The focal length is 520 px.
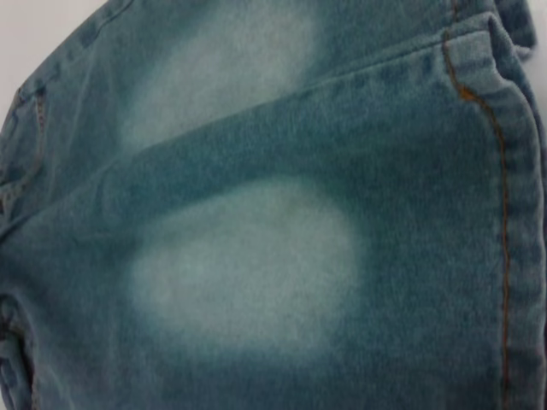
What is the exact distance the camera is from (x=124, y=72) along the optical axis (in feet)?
1.255

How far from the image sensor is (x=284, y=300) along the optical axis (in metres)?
0.260

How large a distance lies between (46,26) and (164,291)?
0.313 m

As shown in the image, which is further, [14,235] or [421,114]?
[14,235]

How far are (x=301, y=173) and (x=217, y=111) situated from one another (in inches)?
3.31

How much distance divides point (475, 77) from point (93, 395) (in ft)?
1.013

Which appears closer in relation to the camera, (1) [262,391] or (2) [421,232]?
(2) [421,232]

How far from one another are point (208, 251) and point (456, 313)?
14.8 centimetres

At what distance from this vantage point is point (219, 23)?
0.322 m

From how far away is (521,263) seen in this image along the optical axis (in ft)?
0.622

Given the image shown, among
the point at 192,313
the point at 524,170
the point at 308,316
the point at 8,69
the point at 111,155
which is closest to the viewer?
the point at 524,170

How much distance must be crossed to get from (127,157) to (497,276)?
0.231 m

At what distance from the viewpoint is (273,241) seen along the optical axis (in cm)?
26.9

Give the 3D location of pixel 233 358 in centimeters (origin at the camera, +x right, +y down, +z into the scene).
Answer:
(-2.4, 8.1, 27.8)

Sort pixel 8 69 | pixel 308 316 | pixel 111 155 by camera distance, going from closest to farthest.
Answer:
1. pixel 308 316
2. pixel 111 155
3. pixel 8 69

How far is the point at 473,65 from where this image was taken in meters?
0.180

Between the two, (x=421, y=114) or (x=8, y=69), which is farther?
(x=8, y=69)

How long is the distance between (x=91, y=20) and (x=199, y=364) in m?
0.291

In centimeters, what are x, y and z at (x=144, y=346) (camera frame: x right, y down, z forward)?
(-8.6, 8.8, 32.9)

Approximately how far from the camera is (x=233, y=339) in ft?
0.918

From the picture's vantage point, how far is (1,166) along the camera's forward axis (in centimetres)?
49.2

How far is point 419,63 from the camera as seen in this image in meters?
0.194

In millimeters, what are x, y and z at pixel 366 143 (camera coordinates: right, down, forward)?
(38, -28, 225)
